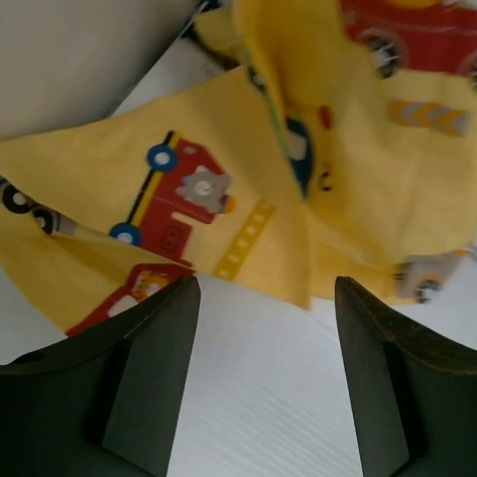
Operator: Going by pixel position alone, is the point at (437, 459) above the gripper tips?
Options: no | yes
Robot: no
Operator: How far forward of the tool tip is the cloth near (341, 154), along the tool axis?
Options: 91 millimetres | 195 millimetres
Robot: 91 millimetres
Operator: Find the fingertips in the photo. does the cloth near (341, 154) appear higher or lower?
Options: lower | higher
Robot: higher
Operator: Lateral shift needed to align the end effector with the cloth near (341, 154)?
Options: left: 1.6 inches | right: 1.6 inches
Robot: right: 1.6 inches
